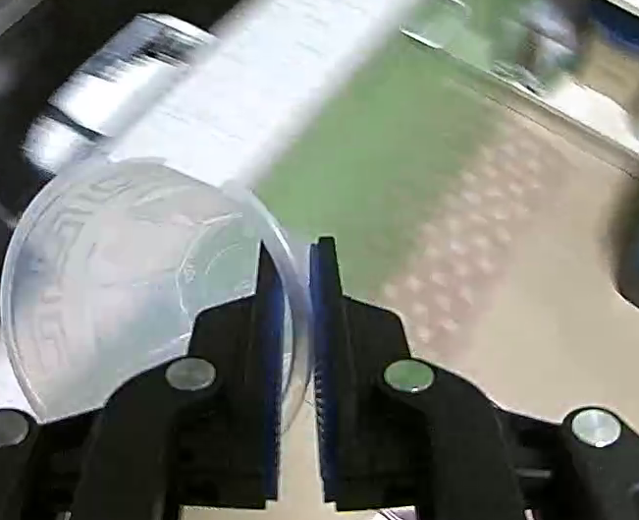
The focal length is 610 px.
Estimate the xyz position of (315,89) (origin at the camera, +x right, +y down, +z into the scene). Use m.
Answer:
(-0.002, -0.113, 0.392)

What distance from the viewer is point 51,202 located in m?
0.12

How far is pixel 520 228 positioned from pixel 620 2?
0.49 meters

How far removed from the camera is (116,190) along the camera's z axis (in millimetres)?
126

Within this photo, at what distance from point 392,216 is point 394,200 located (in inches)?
1.73

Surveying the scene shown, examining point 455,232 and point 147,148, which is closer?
point 147,148

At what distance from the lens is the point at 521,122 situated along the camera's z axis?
1282mm

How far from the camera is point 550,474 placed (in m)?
0.08

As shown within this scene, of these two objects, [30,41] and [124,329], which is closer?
[124,329]

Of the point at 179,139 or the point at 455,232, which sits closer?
the point at 179,139

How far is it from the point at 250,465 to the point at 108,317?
2.72 inches

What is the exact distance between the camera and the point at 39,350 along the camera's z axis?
12.4 centimetres

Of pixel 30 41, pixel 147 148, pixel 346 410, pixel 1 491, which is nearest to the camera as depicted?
pixel 1 491

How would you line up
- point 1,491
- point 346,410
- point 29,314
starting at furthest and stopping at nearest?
point 29,314, point 346,410, point 1,491

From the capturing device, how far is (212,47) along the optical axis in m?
0.41

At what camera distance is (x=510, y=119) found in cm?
128.5

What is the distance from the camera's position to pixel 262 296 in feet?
0.35

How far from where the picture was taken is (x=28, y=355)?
0.401 feet

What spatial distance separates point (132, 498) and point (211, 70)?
0.38m

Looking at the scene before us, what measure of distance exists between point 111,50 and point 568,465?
1.379 feet

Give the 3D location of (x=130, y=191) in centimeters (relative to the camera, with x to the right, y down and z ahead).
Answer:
(-4.1, -1.4, 12.7)

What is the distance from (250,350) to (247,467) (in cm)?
2.3

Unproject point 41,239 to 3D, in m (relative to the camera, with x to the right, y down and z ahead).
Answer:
(-0.060, -0.002, 0.122)
